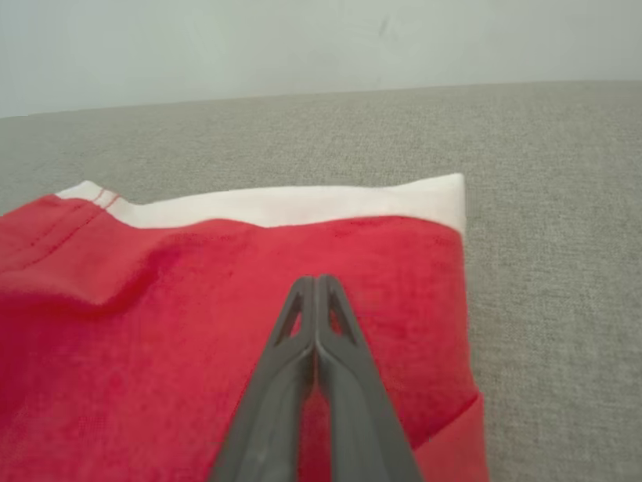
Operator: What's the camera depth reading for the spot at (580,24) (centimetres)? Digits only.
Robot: 36.3
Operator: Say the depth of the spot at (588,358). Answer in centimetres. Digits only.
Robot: 12.0
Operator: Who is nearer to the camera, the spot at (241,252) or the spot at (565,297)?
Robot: spot at (565,297)
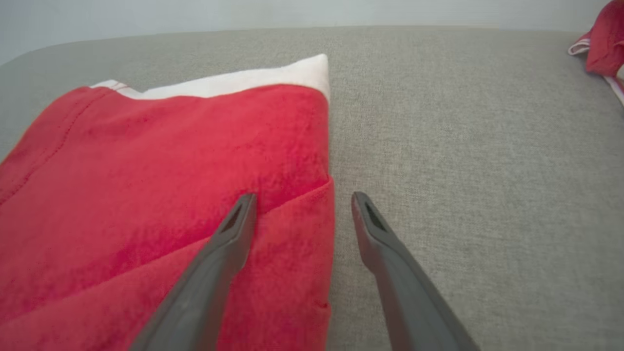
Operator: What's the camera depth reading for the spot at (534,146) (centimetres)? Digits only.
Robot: 14.1
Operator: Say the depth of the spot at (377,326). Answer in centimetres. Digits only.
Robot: 10.2
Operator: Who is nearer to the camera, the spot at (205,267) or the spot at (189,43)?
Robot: spot at (205,267)
